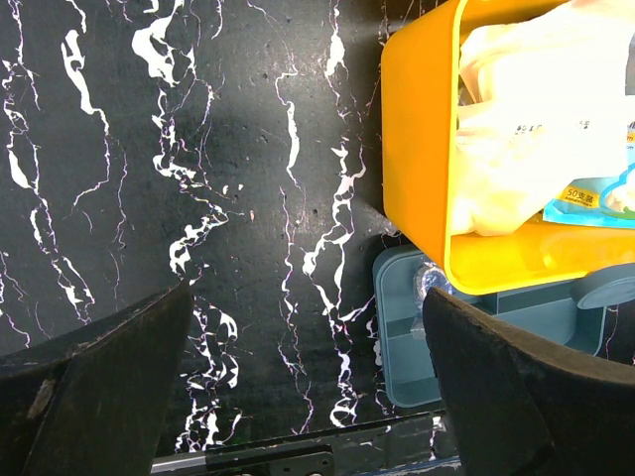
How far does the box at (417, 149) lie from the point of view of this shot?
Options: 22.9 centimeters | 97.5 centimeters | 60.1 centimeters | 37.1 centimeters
22.9 centimeters
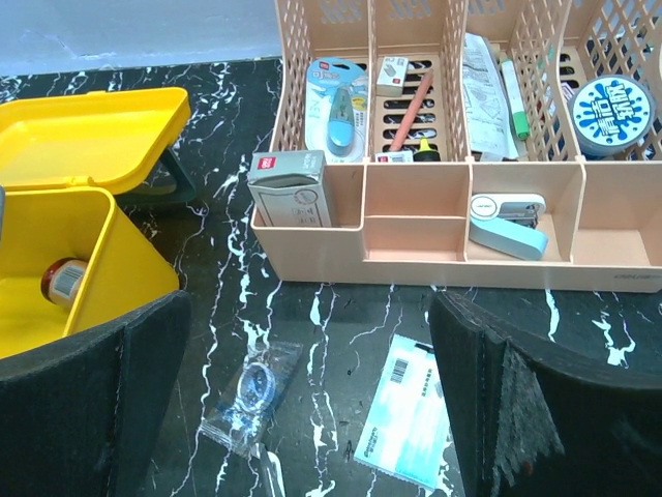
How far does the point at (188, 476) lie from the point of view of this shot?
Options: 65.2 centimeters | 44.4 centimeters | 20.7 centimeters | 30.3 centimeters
30.3 centimeters
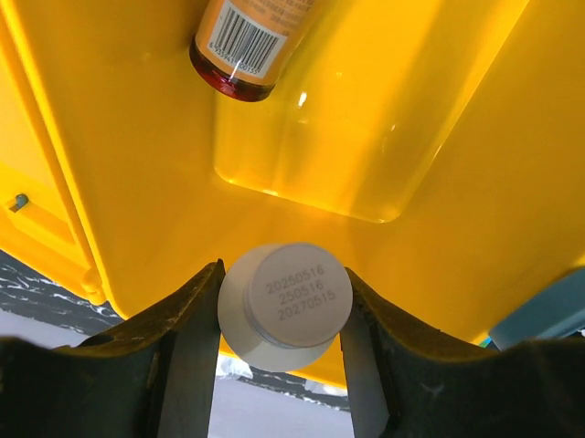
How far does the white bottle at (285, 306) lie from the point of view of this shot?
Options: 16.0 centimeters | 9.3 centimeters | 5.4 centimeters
9.3 centimeters
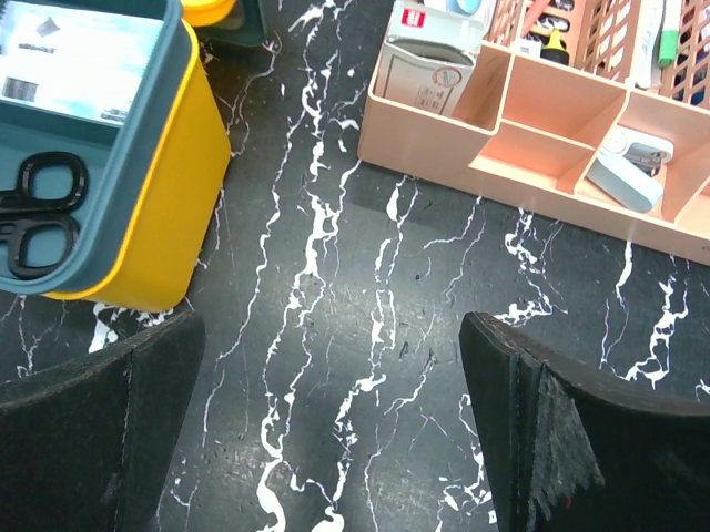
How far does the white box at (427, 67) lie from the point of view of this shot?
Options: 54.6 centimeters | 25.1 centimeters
25.1 centimeters
